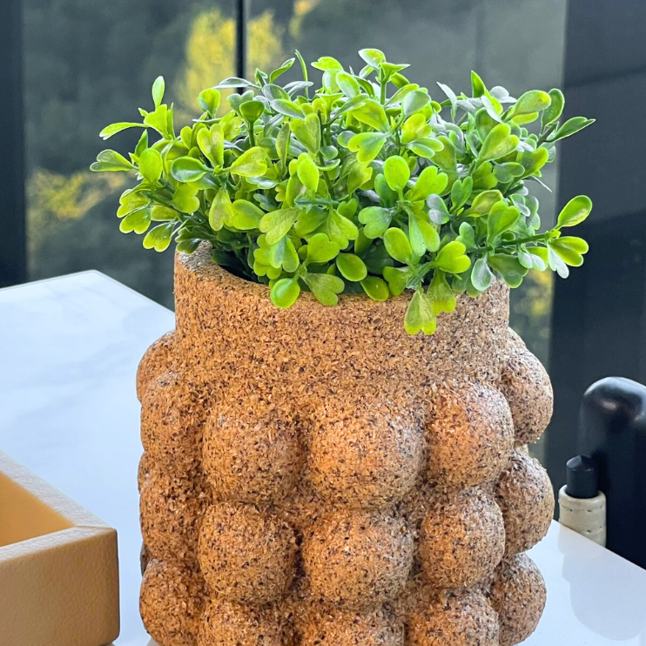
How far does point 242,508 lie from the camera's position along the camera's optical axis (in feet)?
2.02

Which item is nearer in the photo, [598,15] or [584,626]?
[584,626]

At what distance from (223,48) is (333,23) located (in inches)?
18.6

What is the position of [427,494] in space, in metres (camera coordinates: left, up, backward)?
(-0.05, -0.09, -0.63)

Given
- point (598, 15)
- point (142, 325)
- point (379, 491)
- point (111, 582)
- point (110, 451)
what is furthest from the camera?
point (598, 15)

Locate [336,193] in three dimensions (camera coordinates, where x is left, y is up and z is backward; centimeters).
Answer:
(-1, 6, -60)

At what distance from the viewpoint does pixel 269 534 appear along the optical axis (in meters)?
0.61

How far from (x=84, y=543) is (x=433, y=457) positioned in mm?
204

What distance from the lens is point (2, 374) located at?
1.12 meters

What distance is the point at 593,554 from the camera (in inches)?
33.4

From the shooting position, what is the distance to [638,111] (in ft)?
5.31

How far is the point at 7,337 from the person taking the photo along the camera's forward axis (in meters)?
1.20

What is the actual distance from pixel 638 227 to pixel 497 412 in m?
1.11

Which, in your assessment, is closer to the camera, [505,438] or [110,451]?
[505,438]

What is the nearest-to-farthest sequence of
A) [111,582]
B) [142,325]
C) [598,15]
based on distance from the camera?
[111,582], [142,325], [598,15]

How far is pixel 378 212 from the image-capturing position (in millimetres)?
568

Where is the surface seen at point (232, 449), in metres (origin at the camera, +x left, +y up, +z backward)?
(0.04, -0.06, -0.60)

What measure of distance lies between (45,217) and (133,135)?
25 cm

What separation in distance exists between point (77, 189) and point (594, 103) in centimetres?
120

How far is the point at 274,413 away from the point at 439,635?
0.15m

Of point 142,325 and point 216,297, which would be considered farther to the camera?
point 142,325

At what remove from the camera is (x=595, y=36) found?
1.63 meters

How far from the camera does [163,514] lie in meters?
0.66
